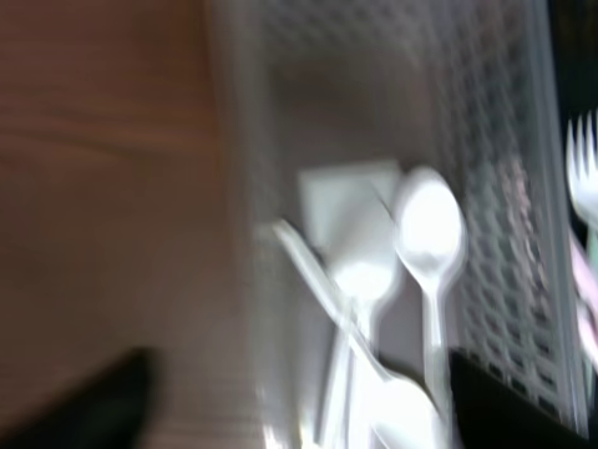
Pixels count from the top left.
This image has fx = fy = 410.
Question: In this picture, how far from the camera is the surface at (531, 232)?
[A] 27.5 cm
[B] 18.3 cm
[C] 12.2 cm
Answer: B

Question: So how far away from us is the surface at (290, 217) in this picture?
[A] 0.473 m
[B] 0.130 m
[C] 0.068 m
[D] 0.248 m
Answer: D

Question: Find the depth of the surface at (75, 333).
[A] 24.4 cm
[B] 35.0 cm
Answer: A

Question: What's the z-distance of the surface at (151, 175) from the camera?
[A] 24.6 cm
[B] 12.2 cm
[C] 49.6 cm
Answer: A

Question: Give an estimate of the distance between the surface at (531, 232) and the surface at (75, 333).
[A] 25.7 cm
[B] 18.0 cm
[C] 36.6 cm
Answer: A

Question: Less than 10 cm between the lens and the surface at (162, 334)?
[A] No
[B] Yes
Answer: A

